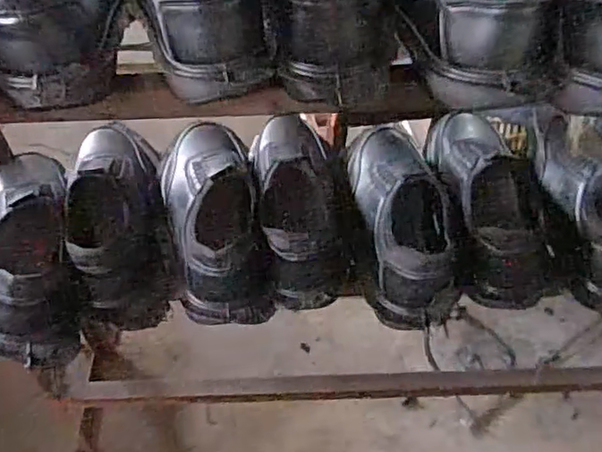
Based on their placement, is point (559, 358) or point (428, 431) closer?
point (428, 431)

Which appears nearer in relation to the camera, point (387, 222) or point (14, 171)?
point (387, 222)

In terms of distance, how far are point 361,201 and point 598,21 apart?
343mm

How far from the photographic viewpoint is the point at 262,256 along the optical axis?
60.5 centimetres

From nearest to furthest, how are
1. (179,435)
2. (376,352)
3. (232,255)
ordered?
1. (232,255)
2. (179,435)
3. (376,352)

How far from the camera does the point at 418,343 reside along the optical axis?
1286 mm

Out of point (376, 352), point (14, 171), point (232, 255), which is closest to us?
point (232, 255)

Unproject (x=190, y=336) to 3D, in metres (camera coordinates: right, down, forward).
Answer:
(-0.250, 0.248, 1.324)

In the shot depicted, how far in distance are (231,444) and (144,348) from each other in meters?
0.291

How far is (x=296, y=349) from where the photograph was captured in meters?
1.315

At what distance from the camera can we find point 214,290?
60.1 cm

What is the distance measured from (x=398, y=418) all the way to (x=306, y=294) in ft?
2.270

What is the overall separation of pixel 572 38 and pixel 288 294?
1.144 ft

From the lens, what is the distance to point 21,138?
79.87 inches

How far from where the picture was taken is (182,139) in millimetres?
769

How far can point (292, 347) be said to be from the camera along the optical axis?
4.319ft

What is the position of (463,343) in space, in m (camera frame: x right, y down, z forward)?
(0.364, 0.262, 1.311)

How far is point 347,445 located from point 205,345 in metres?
0.383

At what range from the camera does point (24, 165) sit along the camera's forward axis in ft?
2.431

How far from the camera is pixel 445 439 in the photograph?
3.829 ft

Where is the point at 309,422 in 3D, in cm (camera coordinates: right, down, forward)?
(1.8, 40.4, 121.1)

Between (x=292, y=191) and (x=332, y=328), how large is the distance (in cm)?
72.6
